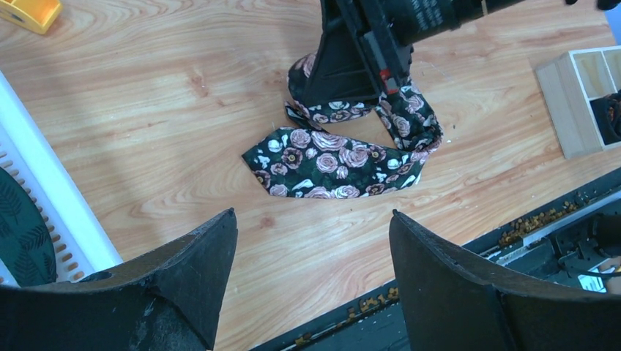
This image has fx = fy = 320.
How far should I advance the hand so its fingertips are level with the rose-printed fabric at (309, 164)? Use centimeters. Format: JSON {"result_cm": 15.4}
